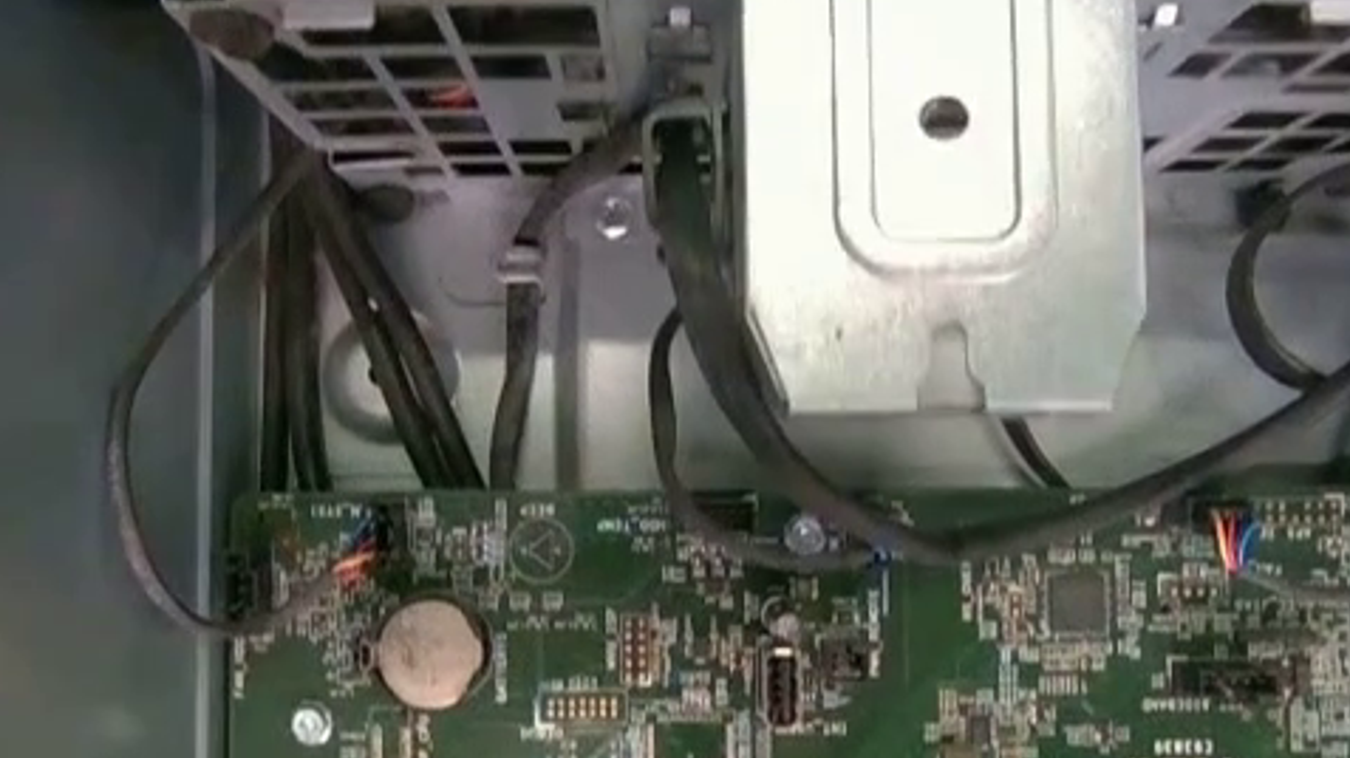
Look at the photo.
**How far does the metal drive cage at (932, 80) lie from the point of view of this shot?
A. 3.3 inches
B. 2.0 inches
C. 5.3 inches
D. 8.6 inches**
C

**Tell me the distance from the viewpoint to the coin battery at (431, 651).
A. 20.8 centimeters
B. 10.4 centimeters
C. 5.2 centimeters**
A

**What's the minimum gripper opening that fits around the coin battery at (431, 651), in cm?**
2.0 centimeters

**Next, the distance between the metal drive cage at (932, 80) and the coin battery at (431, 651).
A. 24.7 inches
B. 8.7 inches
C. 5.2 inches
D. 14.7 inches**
C

